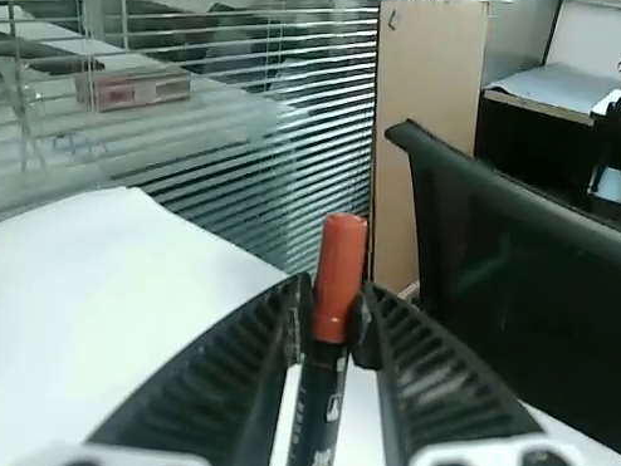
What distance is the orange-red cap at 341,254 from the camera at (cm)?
About 13.1 centimeters
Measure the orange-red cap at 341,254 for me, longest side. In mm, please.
About 31 millimeters
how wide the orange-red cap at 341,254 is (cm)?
About 1.0 centimeters
